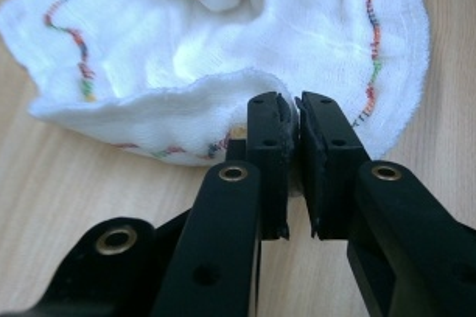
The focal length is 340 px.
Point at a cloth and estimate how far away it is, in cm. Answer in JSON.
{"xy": [234, 38], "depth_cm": 18.6}
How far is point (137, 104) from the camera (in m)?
0.13
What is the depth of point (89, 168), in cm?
16.4
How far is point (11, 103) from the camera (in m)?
0.18
